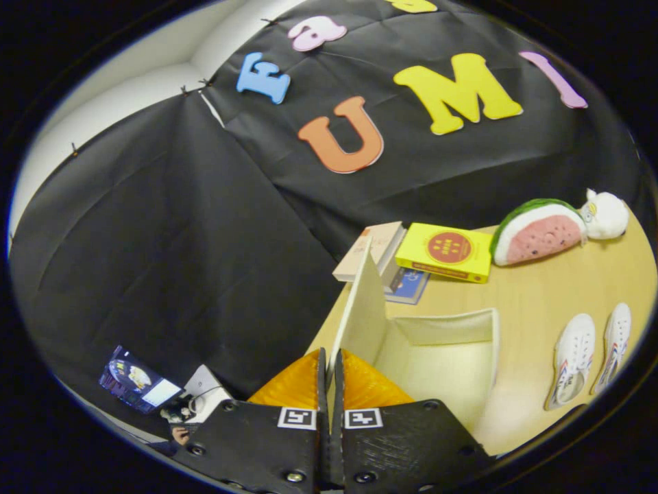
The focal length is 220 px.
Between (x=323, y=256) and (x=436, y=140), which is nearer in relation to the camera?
(x=436, y=140)

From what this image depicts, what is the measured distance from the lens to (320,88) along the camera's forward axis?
662mm

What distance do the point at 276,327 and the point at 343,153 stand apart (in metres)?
0.936

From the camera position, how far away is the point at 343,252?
3.739 ft

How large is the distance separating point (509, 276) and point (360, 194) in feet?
2.198

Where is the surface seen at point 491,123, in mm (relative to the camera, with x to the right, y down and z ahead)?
(527, -472, 453)

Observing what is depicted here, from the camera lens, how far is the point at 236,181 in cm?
89.8

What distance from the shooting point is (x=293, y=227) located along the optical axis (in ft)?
3.446

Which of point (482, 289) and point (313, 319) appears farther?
point (313, 319)

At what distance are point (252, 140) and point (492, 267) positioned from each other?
1.111m

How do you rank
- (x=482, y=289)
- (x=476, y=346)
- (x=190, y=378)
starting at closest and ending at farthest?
(x=476, y=346)
(x=482, y=289)
(x=190, y=378)

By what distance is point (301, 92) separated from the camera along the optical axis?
0.700 meters

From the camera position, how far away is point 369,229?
849mm

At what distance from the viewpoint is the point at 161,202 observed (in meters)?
0.695

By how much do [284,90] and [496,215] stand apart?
104.7 cm

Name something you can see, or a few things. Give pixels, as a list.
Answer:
- storage box [441,357]
- desk [538,302]

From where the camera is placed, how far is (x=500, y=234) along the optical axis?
44.8cm

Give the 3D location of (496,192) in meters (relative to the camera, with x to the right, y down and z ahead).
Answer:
(0.593, -0.228, 0.595)
